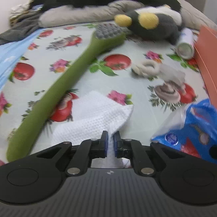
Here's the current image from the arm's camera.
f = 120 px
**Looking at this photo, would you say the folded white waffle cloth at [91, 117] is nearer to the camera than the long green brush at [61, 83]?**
Yep.

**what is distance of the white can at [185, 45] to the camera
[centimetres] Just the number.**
27.6

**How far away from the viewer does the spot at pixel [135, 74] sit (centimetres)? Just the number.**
26.2

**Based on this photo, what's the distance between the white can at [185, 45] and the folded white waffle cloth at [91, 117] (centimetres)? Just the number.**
32.8

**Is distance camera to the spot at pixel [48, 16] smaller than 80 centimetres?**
Yep.

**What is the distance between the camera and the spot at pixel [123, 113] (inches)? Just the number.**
6.6

